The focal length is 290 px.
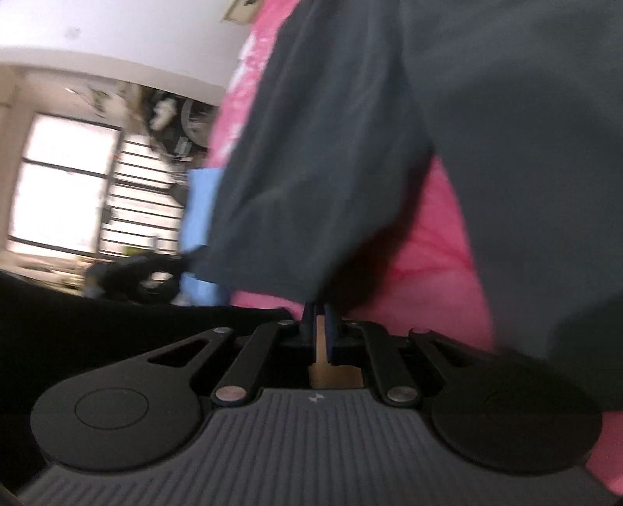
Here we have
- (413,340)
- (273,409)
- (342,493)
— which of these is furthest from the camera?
(413,340)

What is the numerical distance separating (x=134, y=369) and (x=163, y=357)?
0.040 feet

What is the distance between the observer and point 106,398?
0.048 m

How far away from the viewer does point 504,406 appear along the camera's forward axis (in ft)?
0.162

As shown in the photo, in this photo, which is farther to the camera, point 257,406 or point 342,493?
point 257,406

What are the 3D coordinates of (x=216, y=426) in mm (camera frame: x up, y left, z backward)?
(-36, 20, -49)

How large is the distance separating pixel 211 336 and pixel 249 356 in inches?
0.72

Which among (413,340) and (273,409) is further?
(413,340)

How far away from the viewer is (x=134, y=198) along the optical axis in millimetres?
2428

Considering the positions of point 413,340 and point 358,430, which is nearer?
point 358,430

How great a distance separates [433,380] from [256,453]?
5.1 cm

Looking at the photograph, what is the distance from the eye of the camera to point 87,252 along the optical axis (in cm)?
228.5

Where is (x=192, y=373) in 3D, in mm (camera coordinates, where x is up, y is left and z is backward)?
(-32, 32, -66)

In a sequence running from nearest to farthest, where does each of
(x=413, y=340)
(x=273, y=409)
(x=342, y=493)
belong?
(x=342, y=493) < (x=273, y=409) < (x=413, y=340)

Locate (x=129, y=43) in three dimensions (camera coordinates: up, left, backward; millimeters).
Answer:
(1152, 1036, -1029)

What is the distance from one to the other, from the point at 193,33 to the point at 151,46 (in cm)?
25.2

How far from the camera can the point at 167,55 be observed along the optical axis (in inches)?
46.17

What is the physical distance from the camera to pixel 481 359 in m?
0.071

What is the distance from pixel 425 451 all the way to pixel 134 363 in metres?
0.074

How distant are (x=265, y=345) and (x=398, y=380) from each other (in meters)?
0.041

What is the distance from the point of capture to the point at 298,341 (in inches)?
3.80

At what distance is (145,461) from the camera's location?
3.5 centimetres

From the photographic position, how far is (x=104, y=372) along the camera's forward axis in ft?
0.183
